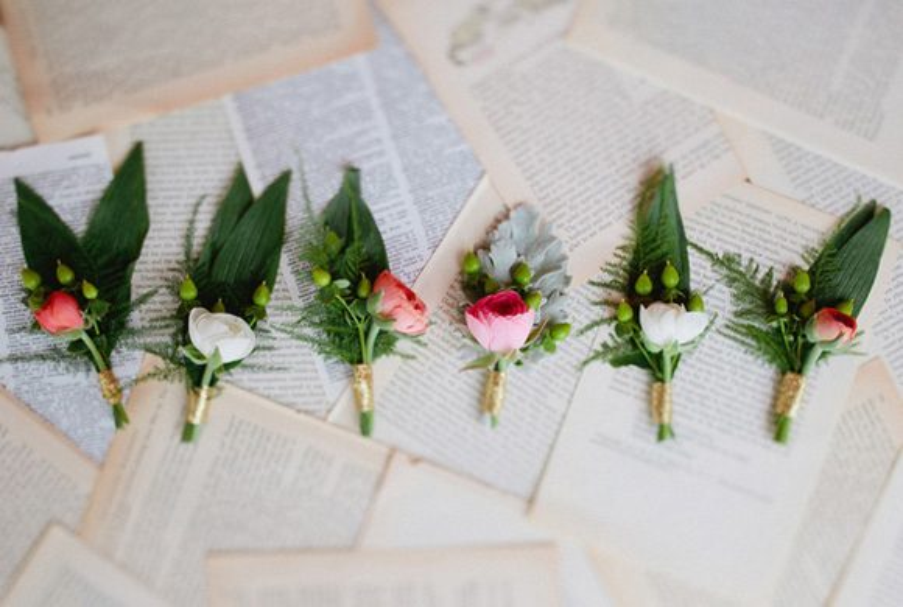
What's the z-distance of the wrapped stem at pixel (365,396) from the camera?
Roughly 543 mm from the viewpoint.

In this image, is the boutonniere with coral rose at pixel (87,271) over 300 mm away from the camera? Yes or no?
yes

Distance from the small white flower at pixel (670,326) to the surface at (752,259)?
Straight line: 65 mm.

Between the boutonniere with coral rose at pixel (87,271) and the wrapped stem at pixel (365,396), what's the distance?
Estimated: 147 mm.

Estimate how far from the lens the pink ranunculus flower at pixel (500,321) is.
Around 514 mm.

